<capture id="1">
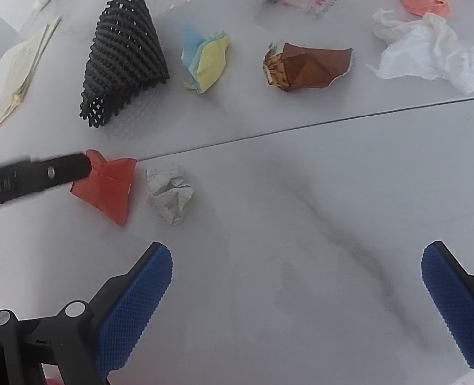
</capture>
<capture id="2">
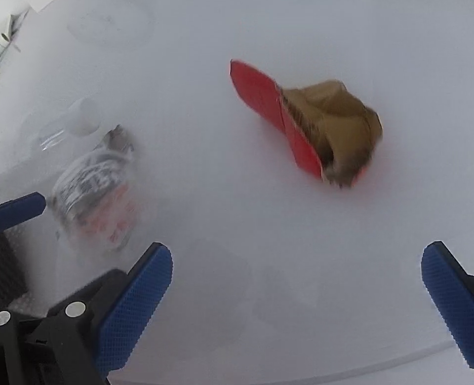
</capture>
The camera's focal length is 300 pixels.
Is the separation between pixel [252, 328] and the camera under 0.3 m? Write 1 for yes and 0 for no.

1

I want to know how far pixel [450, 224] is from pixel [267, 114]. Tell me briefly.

I'd say 0.126 m.

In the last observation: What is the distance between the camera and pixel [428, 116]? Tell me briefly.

Looks like 0.162 m.

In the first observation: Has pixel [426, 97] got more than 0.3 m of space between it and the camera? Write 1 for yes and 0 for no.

0

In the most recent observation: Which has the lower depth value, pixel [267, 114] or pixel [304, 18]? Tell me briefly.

Pixel [267, 114] is closer.

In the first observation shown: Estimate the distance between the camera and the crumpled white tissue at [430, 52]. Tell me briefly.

It's about 0.151 m away.

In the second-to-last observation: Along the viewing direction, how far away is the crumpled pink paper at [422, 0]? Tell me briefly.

Depth: 0.166 m.

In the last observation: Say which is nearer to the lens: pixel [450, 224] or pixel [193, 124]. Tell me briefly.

Pixel [450, 224] is nearer.

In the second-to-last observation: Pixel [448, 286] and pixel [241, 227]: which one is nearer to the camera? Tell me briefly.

The nearer one is pixel [448, 286].

